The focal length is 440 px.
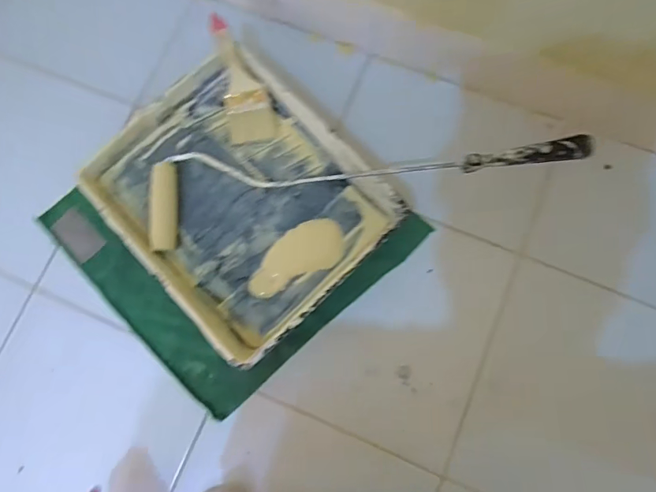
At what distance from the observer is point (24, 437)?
57.8cm

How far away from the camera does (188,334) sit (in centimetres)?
58.2

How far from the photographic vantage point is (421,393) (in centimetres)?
55.6

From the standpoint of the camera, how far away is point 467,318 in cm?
56.6

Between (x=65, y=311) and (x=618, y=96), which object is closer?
(x=618, y=96)

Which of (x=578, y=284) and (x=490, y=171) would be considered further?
(x=490, y=171)

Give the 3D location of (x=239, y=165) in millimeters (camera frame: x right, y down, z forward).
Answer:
(-120, -108, 596)

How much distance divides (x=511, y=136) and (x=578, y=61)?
4.88 inches

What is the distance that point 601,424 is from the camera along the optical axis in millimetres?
532

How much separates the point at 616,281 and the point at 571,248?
0.064 meters

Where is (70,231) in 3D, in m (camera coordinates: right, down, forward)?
(-0.363, -0.021, 0.619)

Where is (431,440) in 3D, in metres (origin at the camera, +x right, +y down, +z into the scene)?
(0.129, 0.241, 0.546)

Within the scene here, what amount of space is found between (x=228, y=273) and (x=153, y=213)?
4.77 inches

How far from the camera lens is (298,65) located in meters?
0.687

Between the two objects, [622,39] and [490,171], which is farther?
[490,171]

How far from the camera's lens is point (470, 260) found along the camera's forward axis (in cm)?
57.2

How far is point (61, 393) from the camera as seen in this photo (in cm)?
59.6

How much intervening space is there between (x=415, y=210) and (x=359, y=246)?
89mm

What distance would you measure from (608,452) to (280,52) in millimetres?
698

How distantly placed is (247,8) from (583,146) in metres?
0.504

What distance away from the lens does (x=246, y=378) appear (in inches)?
22.38
